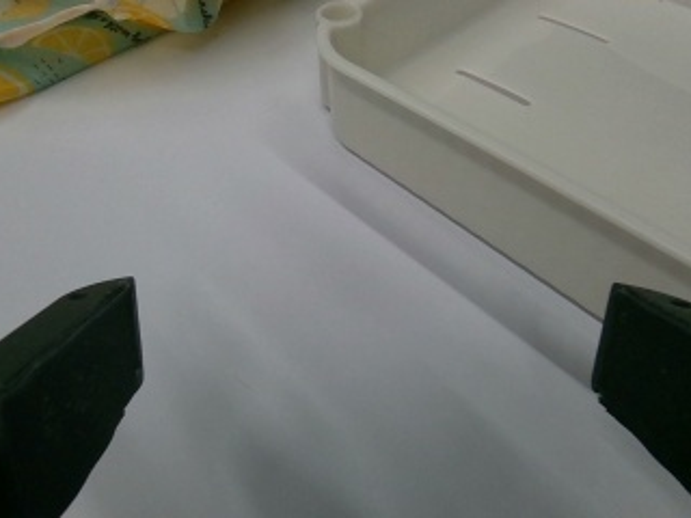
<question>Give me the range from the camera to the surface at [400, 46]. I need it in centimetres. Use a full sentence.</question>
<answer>From the lens, the surface at [400, 46] is about 19.7 centimetres away.</answer>
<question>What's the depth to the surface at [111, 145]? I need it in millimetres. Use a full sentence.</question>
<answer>The surface at [111, 145] lies at roughly 175 millimetres from the camera.</answer>
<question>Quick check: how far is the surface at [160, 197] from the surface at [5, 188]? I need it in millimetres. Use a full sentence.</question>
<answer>Measured point to point, the surface at [160, 197] and the surface at [5, 188] are 59 millimetres apart.</answer>
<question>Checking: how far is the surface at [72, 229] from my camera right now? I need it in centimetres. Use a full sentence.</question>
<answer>The z-distance from the camera to the surface at [72, 229] is 15.2 centimetres.</answer>
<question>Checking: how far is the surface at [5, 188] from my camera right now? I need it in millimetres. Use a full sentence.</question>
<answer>In this image, the depth of the surface at [5, 188] is roughly 162 millimetres.</answer>
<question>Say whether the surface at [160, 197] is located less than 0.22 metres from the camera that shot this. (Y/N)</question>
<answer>Y</answer>
